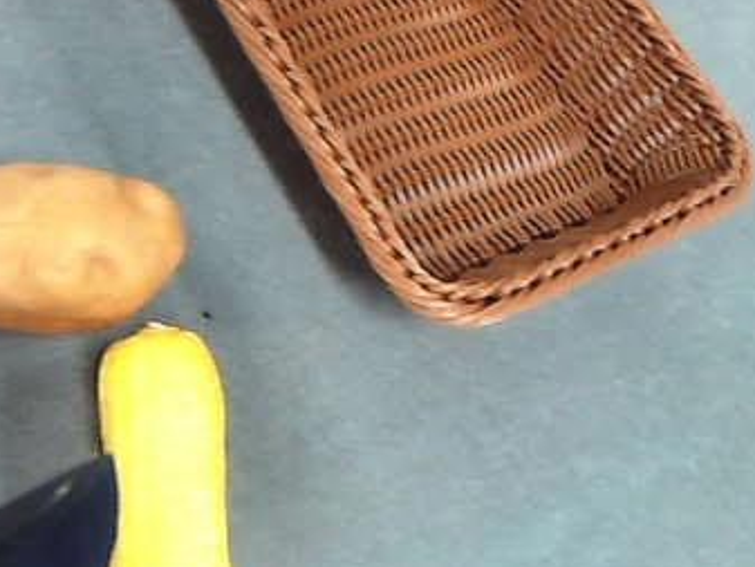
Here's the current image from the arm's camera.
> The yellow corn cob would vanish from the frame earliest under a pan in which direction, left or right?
Right
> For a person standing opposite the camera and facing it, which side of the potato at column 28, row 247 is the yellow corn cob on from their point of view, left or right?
Left
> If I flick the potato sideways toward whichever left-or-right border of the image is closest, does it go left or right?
Left
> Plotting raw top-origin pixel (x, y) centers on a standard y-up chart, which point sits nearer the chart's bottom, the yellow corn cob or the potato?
The potato
